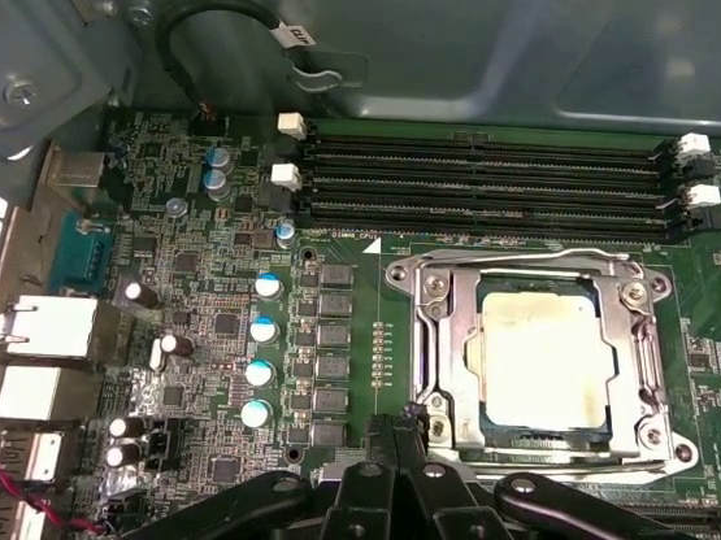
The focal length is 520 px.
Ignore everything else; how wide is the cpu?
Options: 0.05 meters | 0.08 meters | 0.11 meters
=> 0.05 meters
